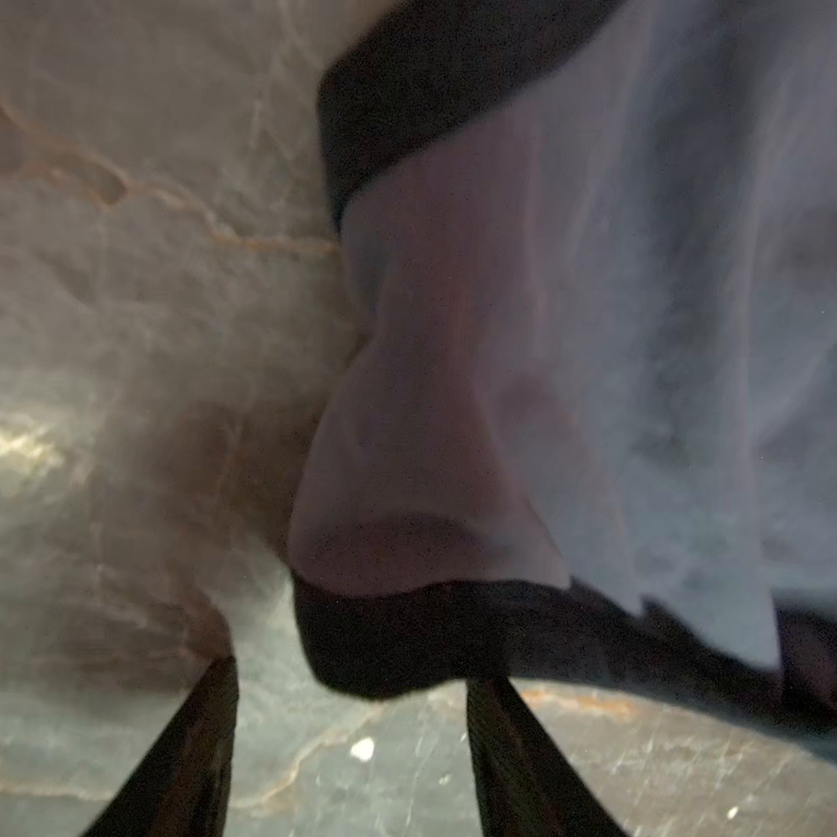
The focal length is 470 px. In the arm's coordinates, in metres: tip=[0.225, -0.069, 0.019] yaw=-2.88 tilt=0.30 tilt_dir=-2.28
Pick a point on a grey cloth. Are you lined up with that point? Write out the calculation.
Grey cloth: at (689, 277)
Going straight down, the gripper lands at: (343, 647)
Error right in the image ≈ 0.065 m
Error up in the image ≈ 0.074 m
Image right, in the arm's axes = (cos(yaw), sin(yaw)) = (cos(-2.88), sin(-2.88)) = (-0.966, -0.259)
Image up, in the arm's axes = (-sin(yaw), cos(yaw)) = (0.259, -0.966)
Move = error right * image right + error up * image up = 0.065 * (-0.966, -0.259) + 0.074 * (0.259, -0.966) = (-0.044, -0.088) m
Goal = tip + move = (0.225, -0.069) + (-0.044, -0.088) = (0.181, -0.157) m
Length of the move = sqrt((-0.044)^2 + (-0.088)^2) = 0.098 m
Lined up (within 0.02 m)? 0.098 >= 0.02, so no
